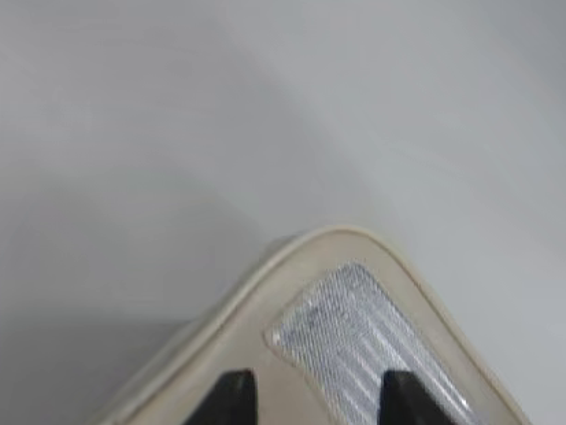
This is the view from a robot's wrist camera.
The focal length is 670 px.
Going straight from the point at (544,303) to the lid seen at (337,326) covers 25 cm.
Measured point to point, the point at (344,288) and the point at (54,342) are 17 cm apart.
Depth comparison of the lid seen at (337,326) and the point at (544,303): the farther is the point at (544,303).
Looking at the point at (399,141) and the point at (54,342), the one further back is the point at (399,141).
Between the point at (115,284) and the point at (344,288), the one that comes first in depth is the point at (344,288).
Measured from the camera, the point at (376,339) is 23 cm away.
